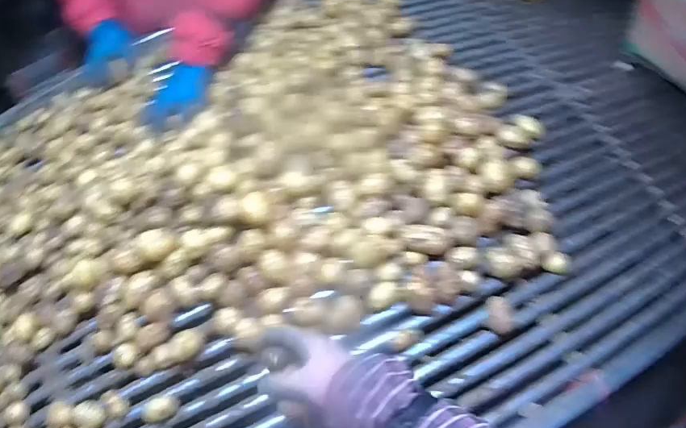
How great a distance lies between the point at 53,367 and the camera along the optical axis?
618 mm

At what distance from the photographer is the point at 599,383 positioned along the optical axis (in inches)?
20.39

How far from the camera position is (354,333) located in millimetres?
597

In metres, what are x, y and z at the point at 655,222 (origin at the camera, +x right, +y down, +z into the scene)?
(0.517, -0.016, 0.717)

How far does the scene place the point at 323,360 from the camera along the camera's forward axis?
1.539ft

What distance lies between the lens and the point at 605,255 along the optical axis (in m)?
0.670

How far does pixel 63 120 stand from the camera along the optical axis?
85.9 cm

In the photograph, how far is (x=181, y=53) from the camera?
35.49 inches

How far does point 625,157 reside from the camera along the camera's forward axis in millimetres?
801

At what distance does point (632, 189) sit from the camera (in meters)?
0.758
